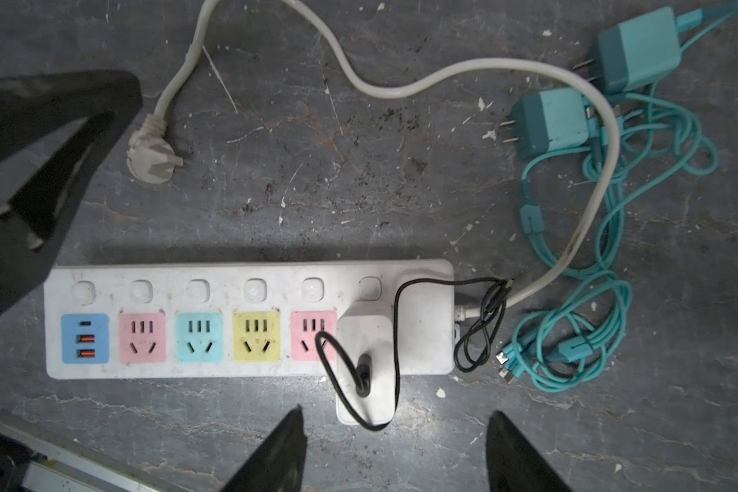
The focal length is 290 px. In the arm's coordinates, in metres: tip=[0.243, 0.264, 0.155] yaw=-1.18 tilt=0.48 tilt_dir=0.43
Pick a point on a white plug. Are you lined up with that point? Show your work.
White plug: at (366, 357)
Spot straight below the gripper: (396, 359)
Gap right in the image ≈ -0.016 m
Gap up in the image ≈ 0.001 m
Image right, in the arm's axes = (cos(yaw), sin(yaw)) = (cos(-1.18), sin(-1.18)) = (0.381, -0.925)
Image up, in the arm's axes = (-sin(yaw), cos(yaw)) = (0.925, 0.381)
Move = gap right × image right + gap up × image up = -0.016 × (0.381, -0.925) + 0.001 × (0.925, 0.381) = (-0.005, 0.015) m
New position = tip + move = (0.243, 0.264) + (-0.005, 0.015) = (0.238, 0.279) m
Distance to move = √((-0.005)² + 0.015²) = 0.016 m
Lined up (within 0.02 m)? 0.016 < 0.02, so yes
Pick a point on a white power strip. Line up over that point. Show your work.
White power strip: at (225, 286)
Spot straight below the gripper: (396, 359)
Gap right in the image ≈ -0.124 m
Gap up in the image ≈ 0.033 m
Image right, in the arm's axes = (cos(yaw), sin(yaw)) = (cos(-1.18), sin(-1.18)) = (0.381, -0.925)
Image up, in the arm's axes = (-sin(yaw), cos(yaw)) = (0.925, 0.381)
Move = gap right × image right + gap up × image up = -0.124 × (0.381, -0.925) + 0.033 × (0.925, 0.381) = (-0.017, 0.127) m
New position = tip + move = (0.243, 0.264) + (-0.017, 0.127) = (0.226, 0.391) m
Distance to move = √((-0.017)² + 0.127²) = 0.128 m
Lined up before moving (within 0.02 m)? 0.128 ≥ 0.02, so no
